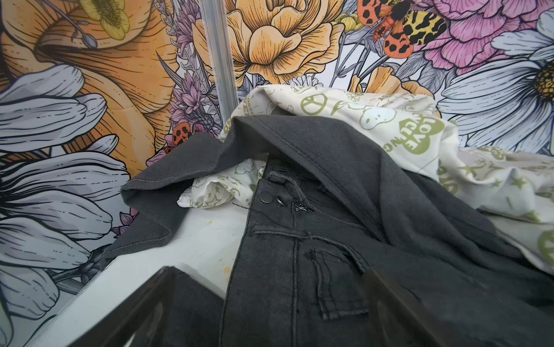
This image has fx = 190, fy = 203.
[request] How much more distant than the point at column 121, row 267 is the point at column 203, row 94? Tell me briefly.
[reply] About 21.2 centimeters further away.
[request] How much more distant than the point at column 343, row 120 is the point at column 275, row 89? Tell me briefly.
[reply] About 5.7 centimeters further away.
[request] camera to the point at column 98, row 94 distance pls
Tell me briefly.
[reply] Somewhere near 25.4 centimeters.
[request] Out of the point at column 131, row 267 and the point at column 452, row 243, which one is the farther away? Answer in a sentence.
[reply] The point at column 131, row 267 is further.
